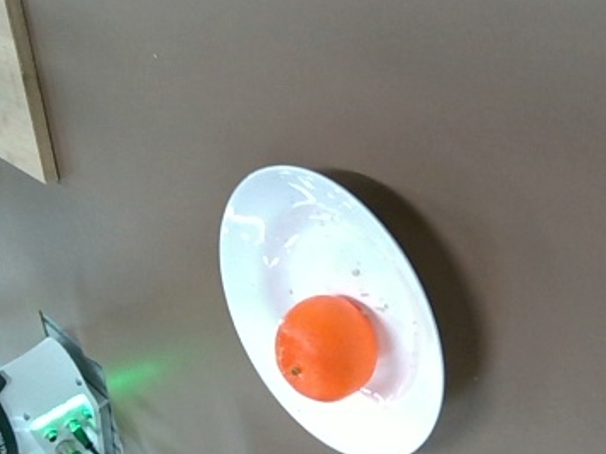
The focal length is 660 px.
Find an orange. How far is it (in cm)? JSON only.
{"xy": [326, 349], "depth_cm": 43.4}
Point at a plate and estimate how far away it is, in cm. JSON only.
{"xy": [282, 229], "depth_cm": 48.5}
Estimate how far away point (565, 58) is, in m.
0.313
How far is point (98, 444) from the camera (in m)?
0.965
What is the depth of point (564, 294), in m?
0.358
